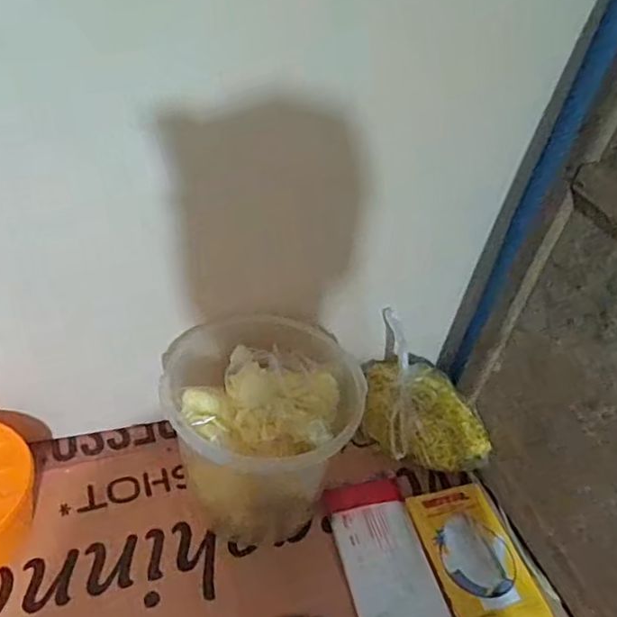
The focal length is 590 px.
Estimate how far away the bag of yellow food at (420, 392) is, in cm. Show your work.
Edge pixels: (382, 314), (492, 448)
Physical span ≈ 26.8 cm
Span in the image = sqrt((492 - 382)^2 + (448 - 314)^2) = 173 px
Distance = focal length * physical span / span in the image = 590 * 26.8 / 173 = 91.4 cm
